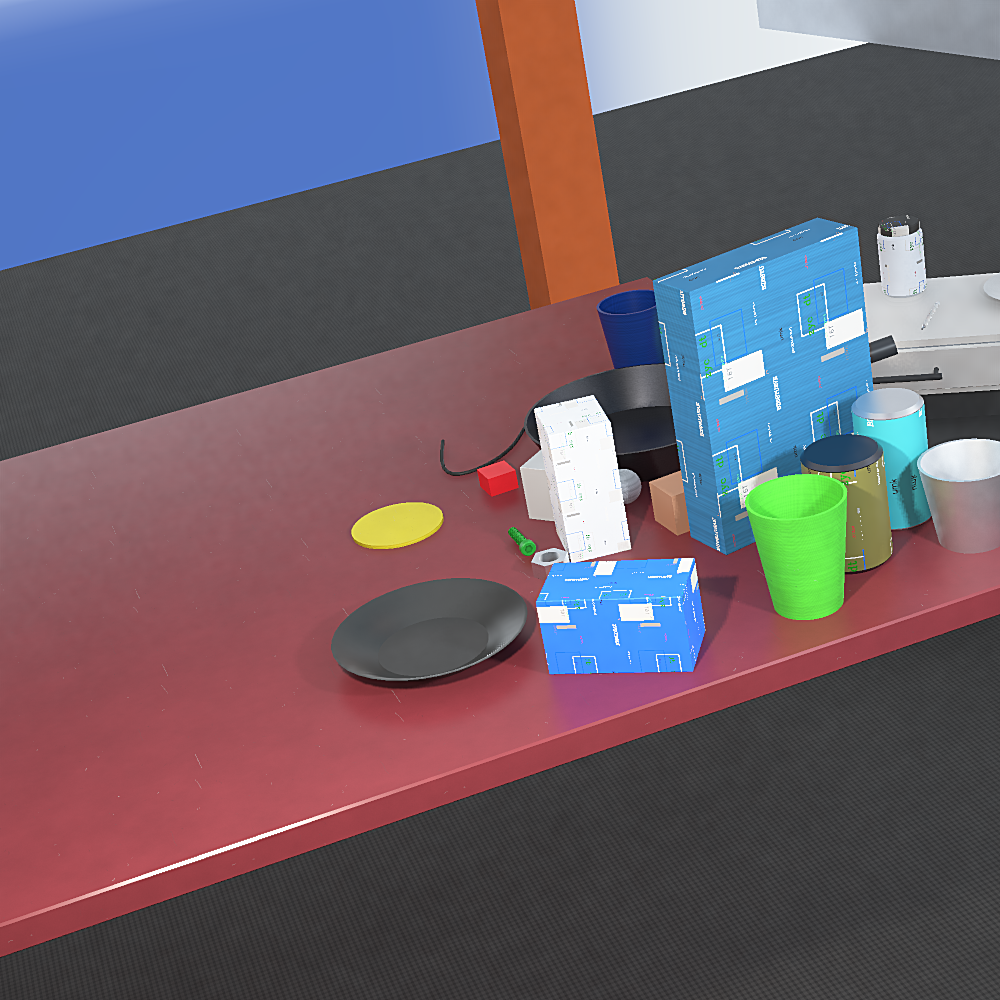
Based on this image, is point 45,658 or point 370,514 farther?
point 370,514

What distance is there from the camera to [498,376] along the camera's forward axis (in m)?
2.305

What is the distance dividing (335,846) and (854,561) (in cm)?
131.9

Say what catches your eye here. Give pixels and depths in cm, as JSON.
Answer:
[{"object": "box", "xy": [621, 616], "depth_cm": 159.8}, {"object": "cup", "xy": [964, 501], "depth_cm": 167.3}]

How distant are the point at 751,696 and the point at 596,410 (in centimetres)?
34.5

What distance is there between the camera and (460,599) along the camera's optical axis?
1772 millimetres

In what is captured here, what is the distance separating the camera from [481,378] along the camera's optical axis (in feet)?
7.576

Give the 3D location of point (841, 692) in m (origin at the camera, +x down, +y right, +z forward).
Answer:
(0.300, 0.532, 2.931)

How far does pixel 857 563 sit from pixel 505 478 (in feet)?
1.446

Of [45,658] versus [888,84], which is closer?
[45,658]

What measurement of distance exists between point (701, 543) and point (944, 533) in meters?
0.235

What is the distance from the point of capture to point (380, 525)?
6.465ft

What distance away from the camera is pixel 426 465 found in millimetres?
2100

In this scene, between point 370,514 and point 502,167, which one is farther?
point 502,167

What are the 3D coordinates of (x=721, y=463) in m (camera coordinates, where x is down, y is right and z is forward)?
(-0.034, 0.206, 1.747)

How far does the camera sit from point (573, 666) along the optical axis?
1634 millimetres

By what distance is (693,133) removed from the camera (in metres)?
5.996

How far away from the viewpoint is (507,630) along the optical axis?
1.700 meters
